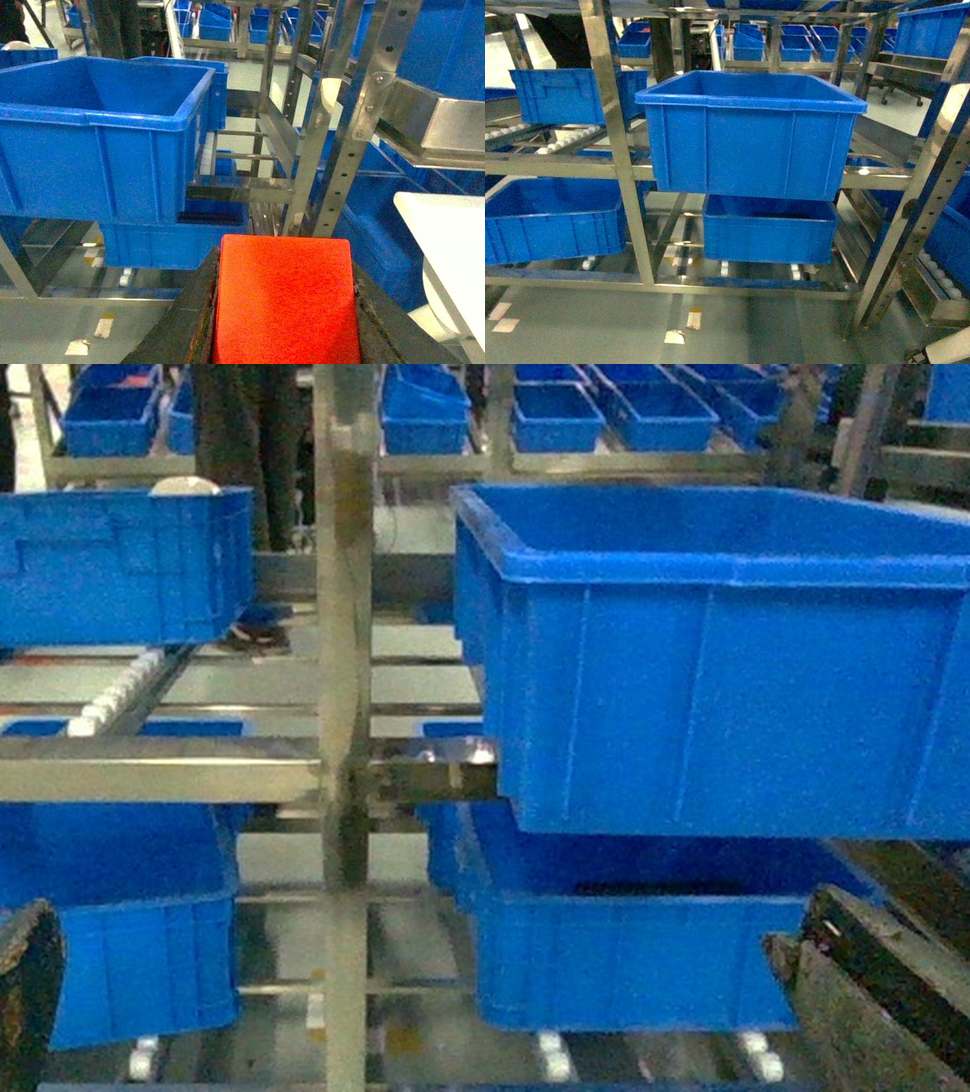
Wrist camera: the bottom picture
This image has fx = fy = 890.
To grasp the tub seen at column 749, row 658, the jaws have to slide right.
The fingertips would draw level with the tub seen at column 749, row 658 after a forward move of 368 mm.
